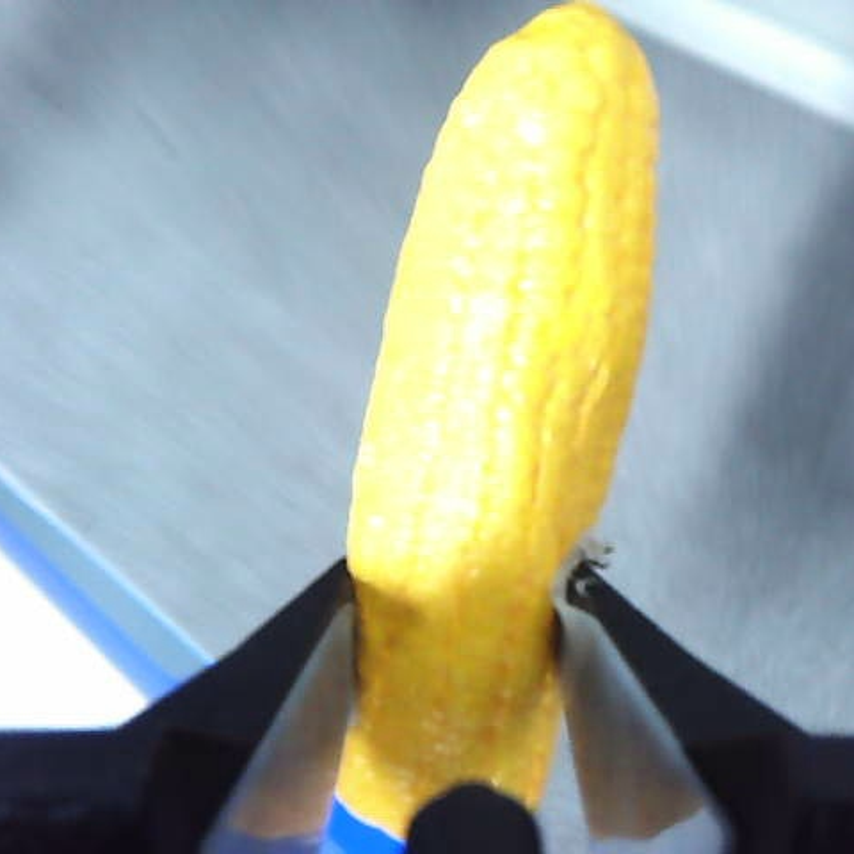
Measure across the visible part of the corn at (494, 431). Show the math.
Real size ≈ 3.7 cm
Edges: (367, 404), (615, 458)
Apparent size = √((615 - 367)² + (458 - 404)²) = 254 px
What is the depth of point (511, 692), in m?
0.11
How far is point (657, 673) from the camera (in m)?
0.09
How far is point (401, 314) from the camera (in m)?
0.11
